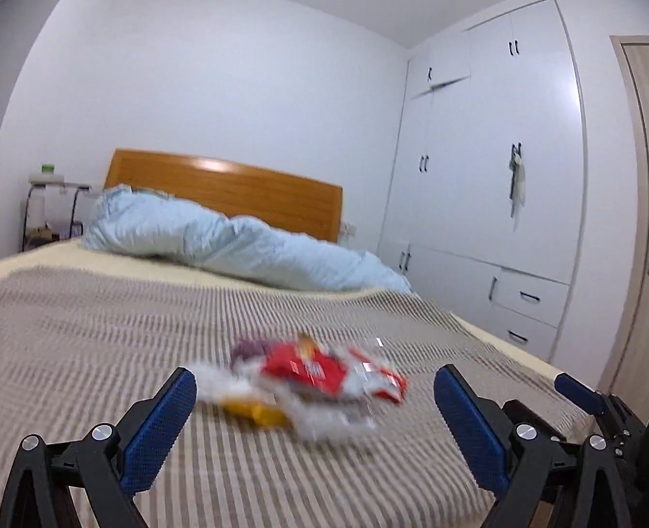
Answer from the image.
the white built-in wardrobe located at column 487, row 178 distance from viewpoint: 149.3 cm
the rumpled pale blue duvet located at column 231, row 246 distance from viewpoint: 102.2 cm
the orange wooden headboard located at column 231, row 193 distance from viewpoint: 194.1 cm
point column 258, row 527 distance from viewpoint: 14.9 cm
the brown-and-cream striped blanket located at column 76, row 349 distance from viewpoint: 29.8 cm
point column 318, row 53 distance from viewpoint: 208.0 cm
